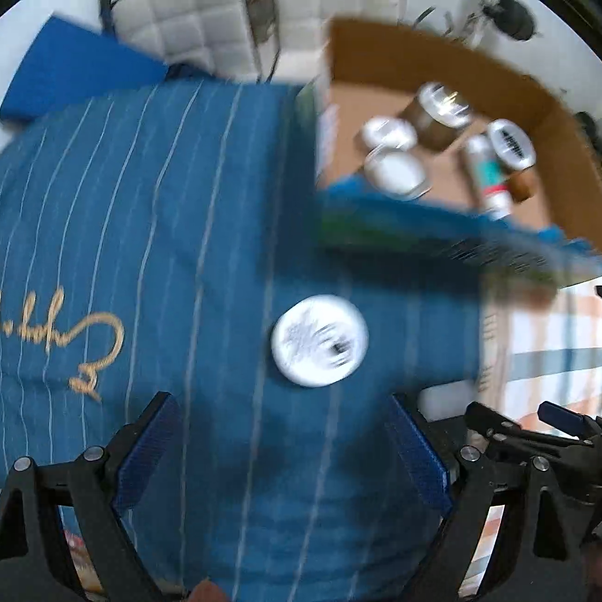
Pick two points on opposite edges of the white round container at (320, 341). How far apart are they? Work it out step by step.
Physical span ≈ 6.7 cm
Edge pixels: (299, 301), (339, 381)
Span in pixels = √((339 − 299)² + (381 − 301)²) = 89 px
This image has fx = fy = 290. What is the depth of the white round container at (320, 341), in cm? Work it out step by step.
Depth = focal length × physical span / span in pixels = 290 × 6.7 / 89 = 21.8 cm
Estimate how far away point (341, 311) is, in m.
0.21
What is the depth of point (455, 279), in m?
0.24
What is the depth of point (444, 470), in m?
0.06
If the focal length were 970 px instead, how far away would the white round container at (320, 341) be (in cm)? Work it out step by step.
Depth = focal length × physical span / span in pixels = 970 × 6.7 / 89 = 73.0 cm
